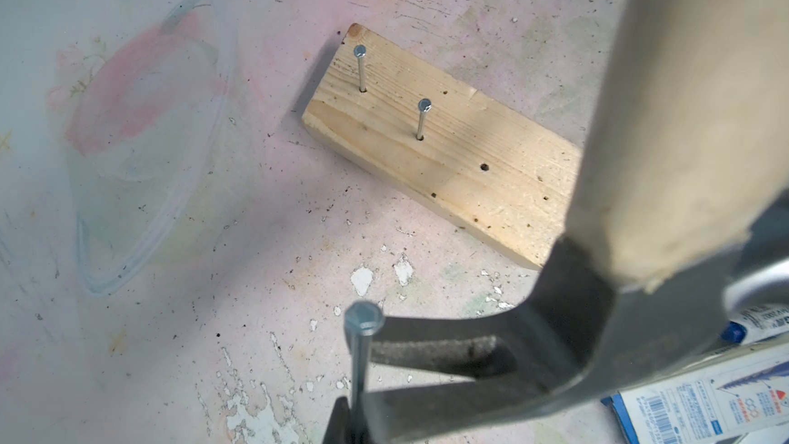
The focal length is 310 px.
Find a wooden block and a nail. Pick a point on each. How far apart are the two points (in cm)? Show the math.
Wooden block: pixel (489, 170), depth ≈ 20.8 cm
Nail: pixel (358, 49), depth ≈ 21.2 cm
Offset in the image plane ≈ 11.9 cm
Depth offset = 21.2 − 20.8 = 0.4 cm
Straight-line distance = √(offset in the image plane² + depth offset²) = √(11.9² + 0.4²) = 11.9 cm
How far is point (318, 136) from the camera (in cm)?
23.2
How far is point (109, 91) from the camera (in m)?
0.28
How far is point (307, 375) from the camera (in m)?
0.26
